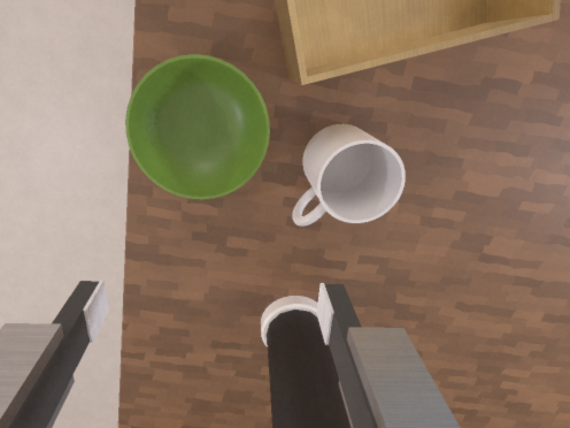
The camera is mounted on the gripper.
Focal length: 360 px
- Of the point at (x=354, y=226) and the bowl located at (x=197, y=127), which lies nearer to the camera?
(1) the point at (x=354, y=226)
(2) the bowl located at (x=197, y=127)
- 2
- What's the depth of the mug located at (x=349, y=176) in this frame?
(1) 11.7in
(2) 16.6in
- 2
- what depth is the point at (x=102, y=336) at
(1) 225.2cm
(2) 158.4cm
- 2
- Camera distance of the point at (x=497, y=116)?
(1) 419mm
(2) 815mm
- 1
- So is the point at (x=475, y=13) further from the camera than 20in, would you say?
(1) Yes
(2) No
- 2
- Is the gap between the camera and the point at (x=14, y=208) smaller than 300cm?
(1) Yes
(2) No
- 1
